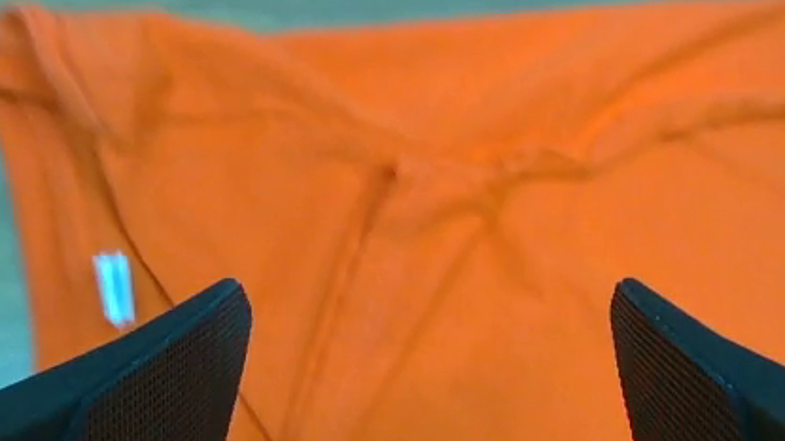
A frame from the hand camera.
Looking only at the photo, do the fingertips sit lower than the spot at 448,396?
no
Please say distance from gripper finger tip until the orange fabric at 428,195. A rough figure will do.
~0.22m
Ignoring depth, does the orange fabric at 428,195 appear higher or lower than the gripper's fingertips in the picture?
higher
